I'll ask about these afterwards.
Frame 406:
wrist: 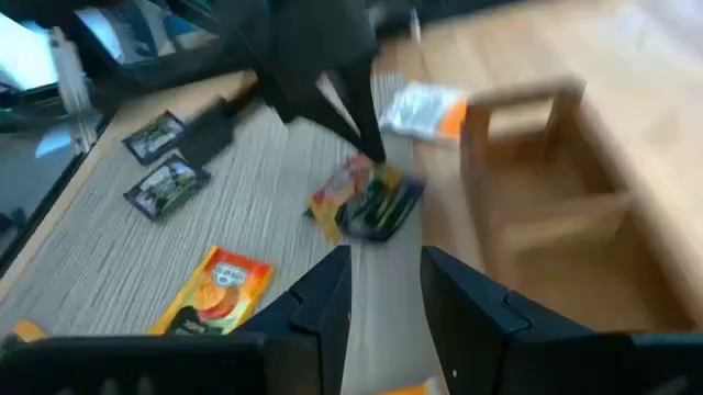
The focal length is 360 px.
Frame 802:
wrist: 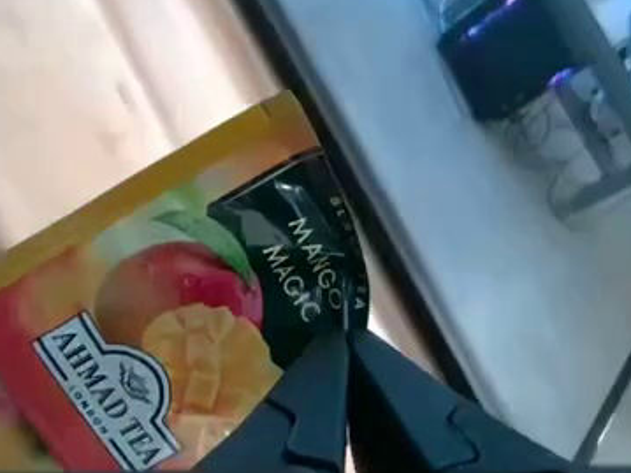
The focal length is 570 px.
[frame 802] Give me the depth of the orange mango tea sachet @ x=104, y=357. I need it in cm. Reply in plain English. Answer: Roughly 12.0 cm.
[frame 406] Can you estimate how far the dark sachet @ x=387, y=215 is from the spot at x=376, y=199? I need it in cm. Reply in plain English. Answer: About 1.7 cm.
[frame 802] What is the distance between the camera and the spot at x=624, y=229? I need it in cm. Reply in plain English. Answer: I'd estimate 341.7 cm.
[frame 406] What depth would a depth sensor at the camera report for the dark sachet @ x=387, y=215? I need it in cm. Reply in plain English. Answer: 25.7 cm.
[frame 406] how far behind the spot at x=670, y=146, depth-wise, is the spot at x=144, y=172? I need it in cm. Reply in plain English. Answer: Roughly 13.2 cm farther from the camera.
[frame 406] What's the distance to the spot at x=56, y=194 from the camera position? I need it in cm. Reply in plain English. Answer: The spot at x=56, y=194 sits about 38.5 cm away.
